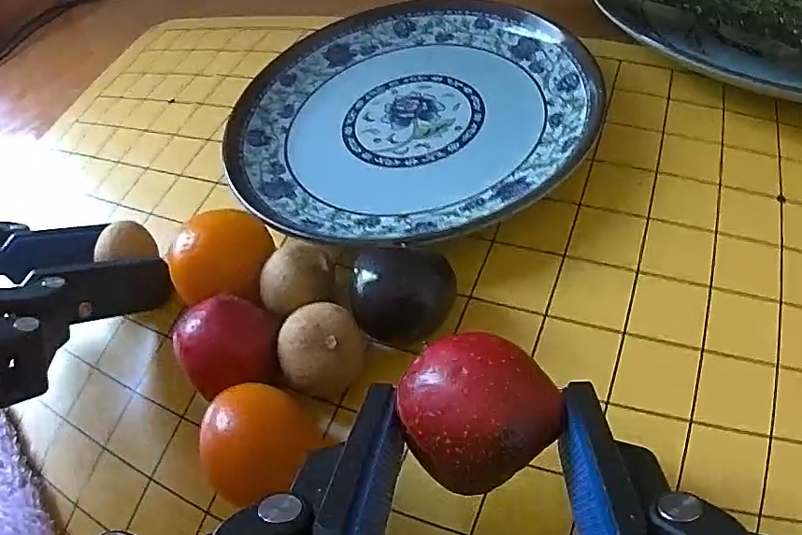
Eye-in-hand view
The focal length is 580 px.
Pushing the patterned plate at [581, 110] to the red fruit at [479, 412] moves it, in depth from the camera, closer
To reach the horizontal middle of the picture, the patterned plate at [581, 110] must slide left.
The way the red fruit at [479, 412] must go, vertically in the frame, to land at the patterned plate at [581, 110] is up.
